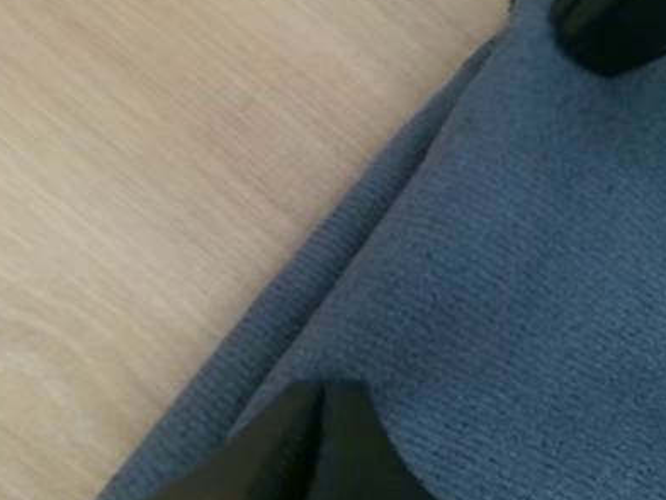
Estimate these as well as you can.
At what distance from the camera does the towel at x=660, y=349 appear, in centimetres? Just the number.
15.2

At what distance from the camera does the spot at pixel x=237, y=487 appear, in centimetres? Just the number.
8.1

At what distance from the camera does the spot at pixel x=223, y=487 appear, in centimetres? Just the number.
8.2

At what distance from the camera does the spot at pixel x=347, y=186 appear, in centimetres? Just the number.
17.1

At what distance from the camera does the spot at pixel x=123, y=461 appear, in centimetres? Just the number.
14.9

